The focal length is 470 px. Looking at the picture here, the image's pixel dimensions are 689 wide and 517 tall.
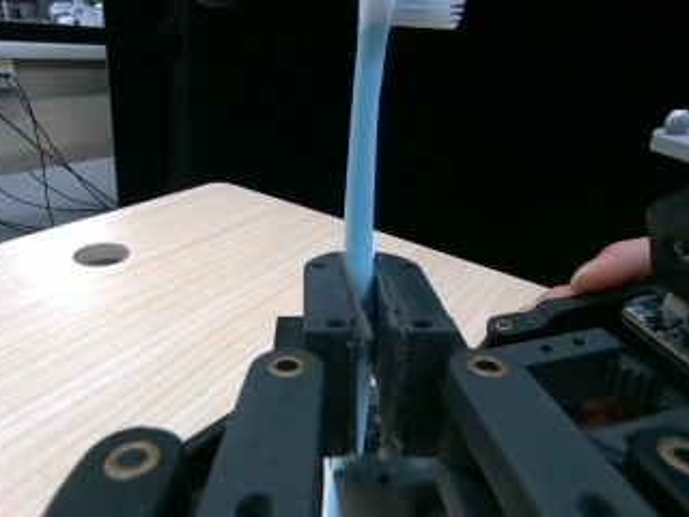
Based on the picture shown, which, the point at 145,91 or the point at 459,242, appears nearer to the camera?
the point at 459,242

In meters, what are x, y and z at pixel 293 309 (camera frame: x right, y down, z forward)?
(-0.043, 0.042, 0.388)

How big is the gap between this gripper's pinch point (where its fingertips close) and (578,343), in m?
0.080

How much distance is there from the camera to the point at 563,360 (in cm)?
14.3

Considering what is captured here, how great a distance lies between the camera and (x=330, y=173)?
1.216 m

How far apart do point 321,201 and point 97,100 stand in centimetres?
95.5

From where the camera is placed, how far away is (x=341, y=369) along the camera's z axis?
80 mm

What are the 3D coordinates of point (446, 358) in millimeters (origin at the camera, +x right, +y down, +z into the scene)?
(17, 17, 80)

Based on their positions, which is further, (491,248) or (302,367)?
(491,248)

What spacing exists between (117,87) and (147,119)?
0.382ft

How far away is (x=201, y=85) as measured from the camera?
51.82 inches

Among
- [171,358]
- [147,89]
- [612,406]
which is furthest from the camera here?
[147,89]

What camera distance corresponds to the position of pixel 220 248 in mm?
468

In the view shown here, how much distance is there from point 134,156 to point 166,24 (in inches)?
15.17

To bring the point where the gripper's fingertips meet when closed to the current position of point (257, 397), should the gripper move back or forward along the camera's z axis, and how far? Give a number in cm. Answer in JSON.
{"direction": "back", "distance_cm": 5.0}

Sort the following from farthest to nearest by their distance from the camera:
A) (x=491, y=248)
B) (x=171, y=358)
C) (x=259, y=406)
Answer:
(x=491, y=248), (x=171, y=358), (x=259, y=406)

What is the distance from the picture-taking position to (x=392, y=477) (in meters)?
0.101

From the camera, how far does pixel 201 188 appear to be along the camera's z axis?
62.0 cm

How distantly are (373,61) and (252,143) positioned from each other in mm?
1287

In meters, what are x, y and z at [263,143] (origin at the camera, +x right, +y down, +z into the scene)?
(-0.228, -0.322, 1.298)

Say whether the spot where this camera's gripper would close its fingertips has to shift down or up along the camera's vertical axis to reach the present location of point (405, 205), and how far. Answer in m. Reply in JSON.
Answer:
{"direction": "up", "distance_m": 0.134}

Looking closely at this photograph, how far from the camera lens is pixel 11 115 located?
137.9cm

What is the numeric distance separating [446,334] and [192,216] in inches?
19.59

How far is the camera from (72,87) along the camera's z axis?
150.0 cm

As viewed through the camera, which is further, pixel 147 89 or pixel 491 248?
pixel 147 89

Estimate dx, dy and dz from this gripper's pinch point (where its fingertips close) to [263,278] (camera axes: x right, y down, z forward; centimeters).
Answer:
(-7.8, 1.1, 31.2)

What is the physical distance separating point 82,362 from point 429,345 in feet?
0.958
